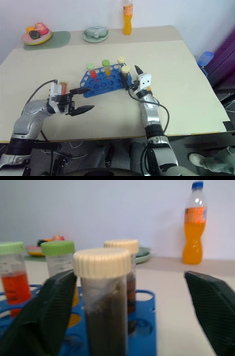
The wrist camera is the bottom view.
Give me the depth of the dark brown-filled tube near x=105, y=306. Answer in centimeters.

7.8 centimeters

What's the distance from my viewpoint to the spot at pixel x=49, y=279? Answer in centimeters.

7.5 centimeters

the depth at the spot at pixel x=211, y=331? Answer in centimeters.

7.1 centimeters

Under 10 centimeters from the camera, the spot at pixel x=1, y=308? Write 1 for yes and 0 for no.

0

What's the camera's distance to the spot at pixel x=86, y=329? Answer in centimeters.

8.7 centimeters

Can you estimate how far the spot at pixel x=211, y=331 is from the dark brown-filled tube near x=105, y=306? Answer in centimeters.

5.2 centimeters

